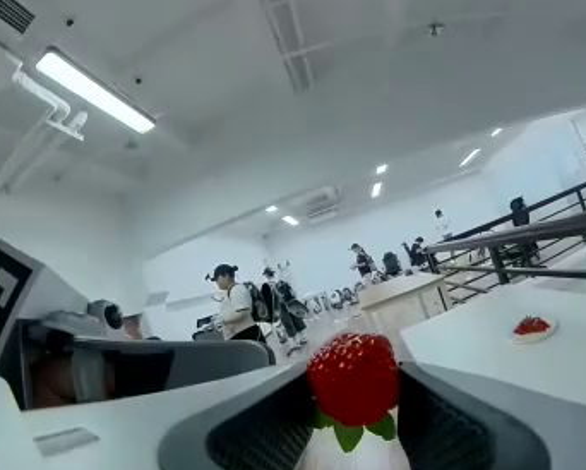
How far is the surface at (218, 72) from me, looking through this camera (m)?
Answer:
2.598 m
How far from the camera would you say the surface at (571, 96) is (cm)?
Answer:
222.5 cm
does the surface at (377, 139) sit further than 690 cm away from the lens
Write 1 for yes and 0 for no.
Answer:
0
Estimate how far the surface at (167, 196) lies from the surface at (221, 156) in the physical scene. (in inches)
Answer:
37.4 in
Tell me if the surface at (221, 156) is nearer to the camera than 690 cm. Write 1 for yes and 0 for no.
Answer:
1
